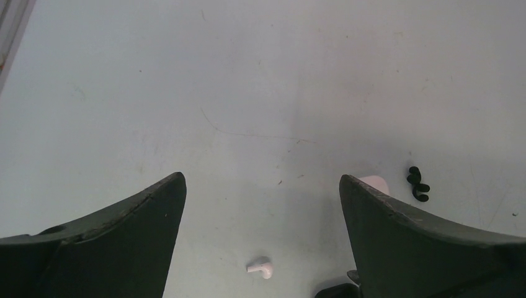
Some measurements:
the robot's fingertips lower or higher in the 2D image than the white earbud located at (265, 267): higher
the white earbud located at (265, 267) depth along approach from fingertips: 0.5 inches
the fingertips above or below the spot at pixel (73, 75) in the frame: below
